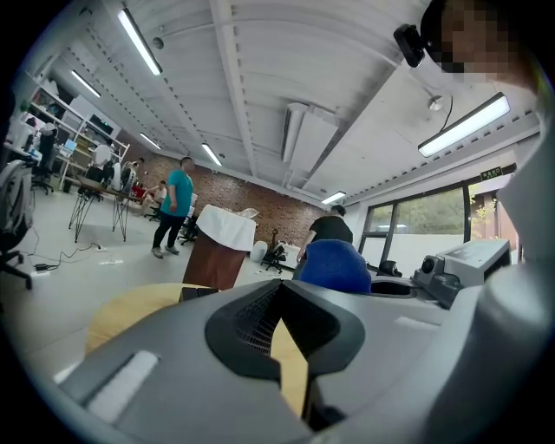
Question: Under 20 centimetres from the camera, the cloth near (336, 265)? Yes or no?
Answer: Yes.

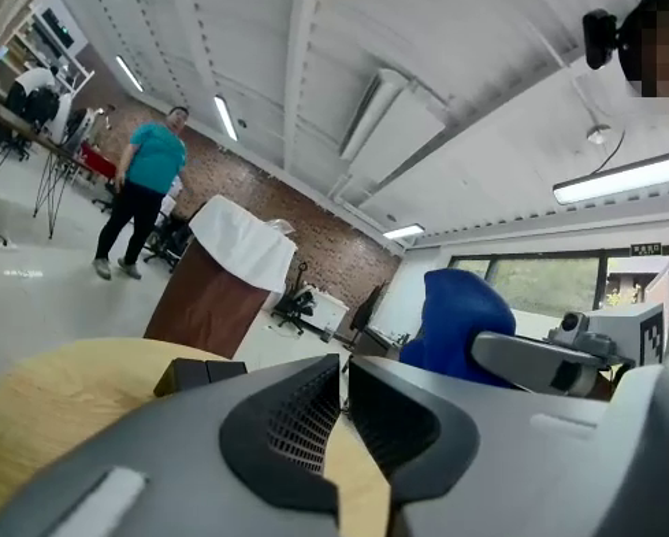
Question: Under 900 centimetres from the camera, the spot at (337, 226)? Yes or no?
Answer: Yes.

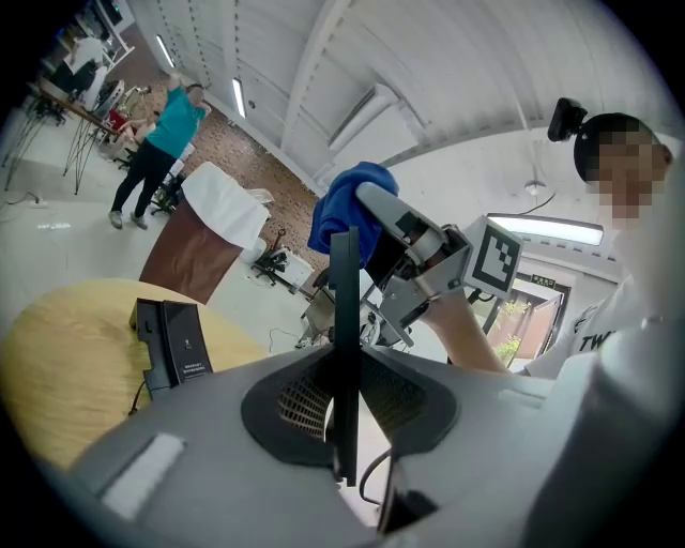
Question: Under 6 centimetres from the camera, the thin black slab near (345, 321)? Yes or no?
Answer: No.

